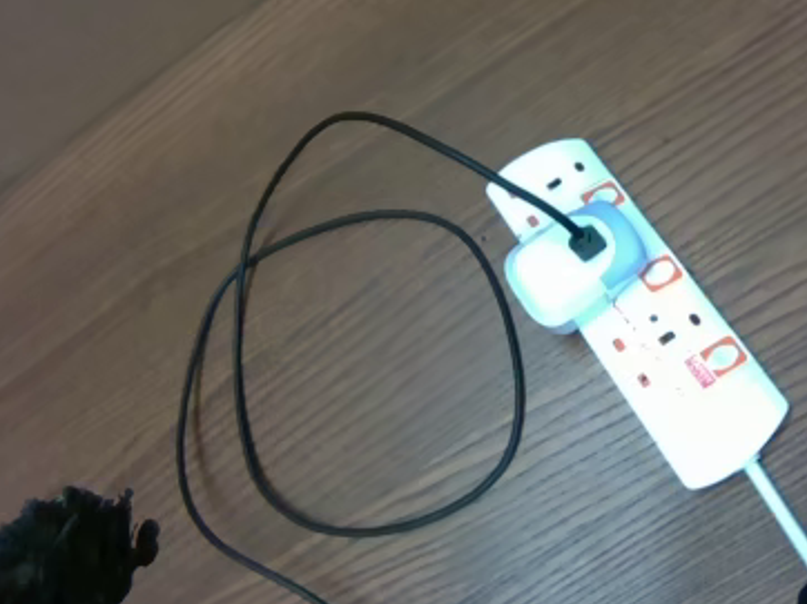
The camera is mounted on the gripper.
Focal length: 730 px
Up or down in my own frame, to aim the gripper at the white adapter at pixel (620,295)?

Down.

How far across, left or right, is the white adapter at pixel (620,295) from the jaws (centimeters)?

Right by 7.1 centimeters.

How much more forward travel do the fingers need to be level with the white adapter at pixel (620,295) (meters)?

0.272 meters.

